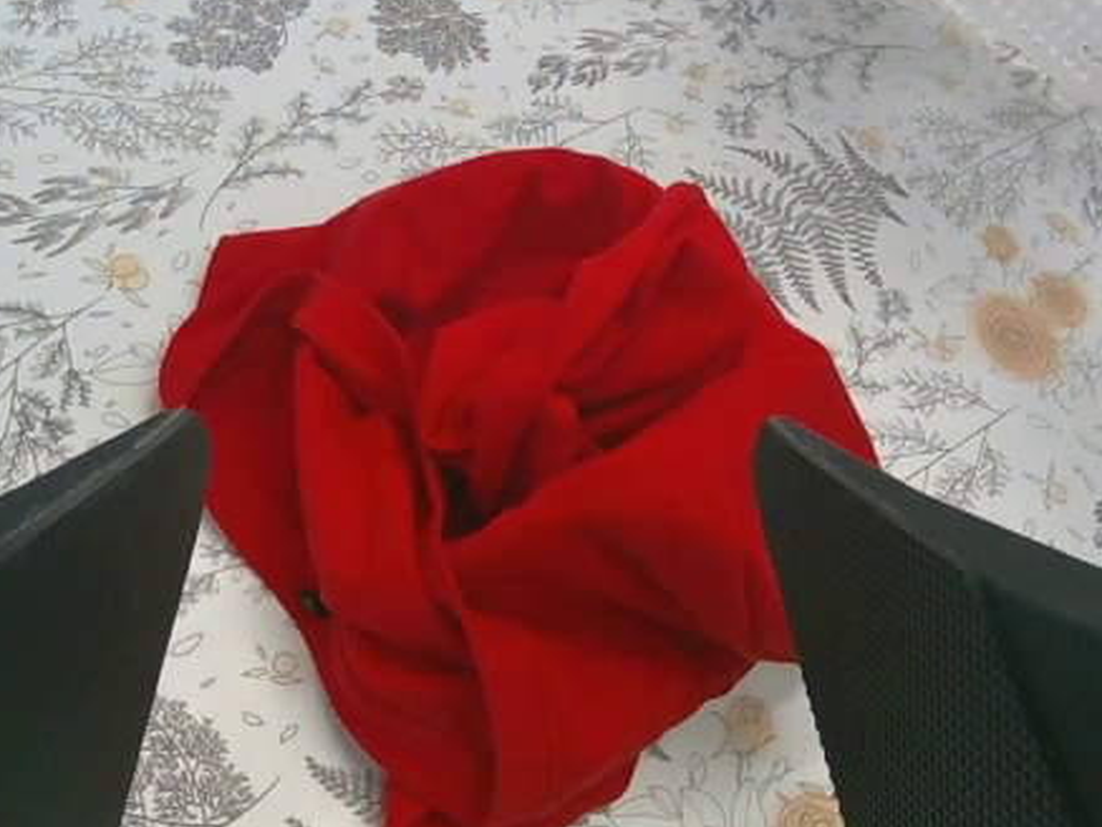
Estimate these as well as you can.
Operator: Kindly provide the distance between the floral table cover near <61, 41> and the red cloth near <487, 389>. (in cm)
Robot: That's roughly 28.2 centimeters.
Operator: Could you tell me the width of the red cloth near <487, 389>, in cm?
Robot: I'd estimate 19.1 centimeters.
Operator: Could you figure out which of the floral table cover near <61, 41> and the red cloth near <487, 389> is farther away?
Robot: The floral table cover is more distant.
